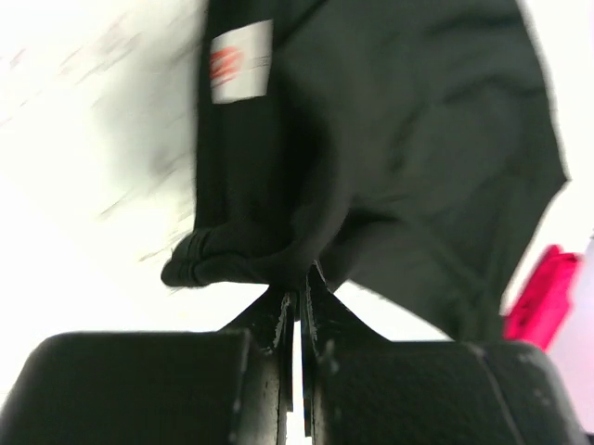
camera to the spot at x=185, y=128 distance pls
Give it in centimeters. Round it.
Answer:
18 centimeters
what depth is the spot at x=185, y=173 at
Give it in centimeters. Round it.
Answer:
18 centimeters
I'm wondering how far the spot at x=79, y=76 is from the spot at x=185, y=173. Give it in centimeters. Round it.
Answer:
6 centimeters
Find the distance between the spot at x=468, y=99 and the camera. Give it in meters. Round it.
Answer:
0.30 meters
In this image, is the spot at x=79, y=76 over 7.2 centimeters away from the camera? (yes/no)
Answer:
yes
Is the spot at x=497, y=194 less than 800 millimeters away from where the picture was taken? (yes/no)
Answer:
yes
